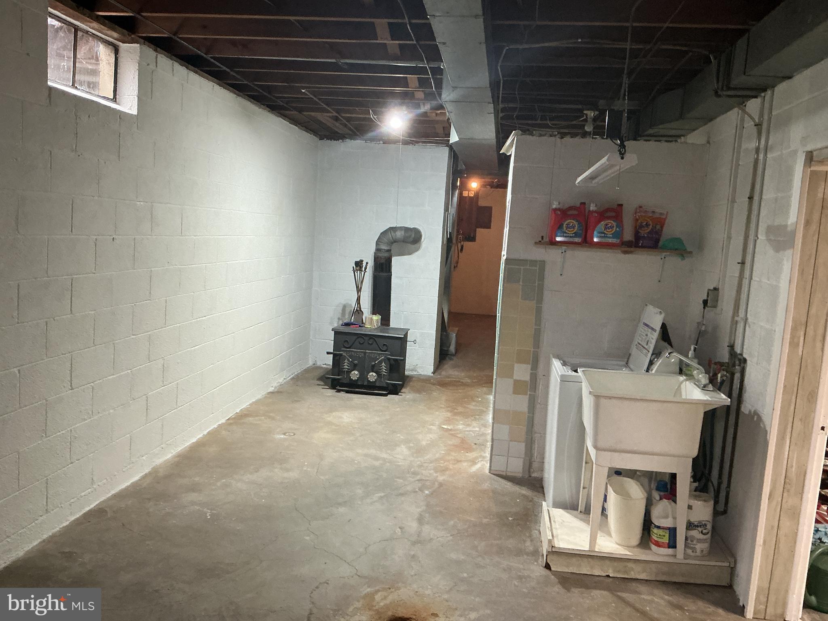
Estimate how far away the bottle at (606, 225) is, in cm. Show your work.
Edges: (617, 204), (617, 246)
Physical size ≈ 26.9 cm
Apparent size = 246 - 204 = 42 px
Focal length ≈ 690 px
Distance = focal length * physical size / apparent size = 690 * 26.9 / 42 = 441.9 cm
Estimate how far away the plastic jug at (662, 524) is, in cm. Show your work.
Edges: (664, 494), (664, 554)
Physical size ≈ 31.2 cm
Apparent size = 554 - 494 = 60 px
Distance = focal length * physical size / apparent size = 690 * 31.2 / 60 = 358.8 cm
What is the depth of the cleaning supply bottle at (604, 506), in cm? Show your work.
Edges: (619, 469), (602, 511)
Physical size ≈ 25.4 cm
Apparent size = sqrt((619 - 602)^2 + (511 - 469)^2) = 45 px
Distance = focal length * physical size / apparent size = 690 * 25.4 / 45 = 389.5 cm
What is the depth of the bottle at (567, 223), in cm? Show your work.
Edges: (580, 202), (580, 243)
Physical size ≈ 26.8 cm
Apparent size = 243 - 202 = 41 px
Distance = focal length * physical size / apparent size = 690 * 26.8 / 41 = 451.0 cm
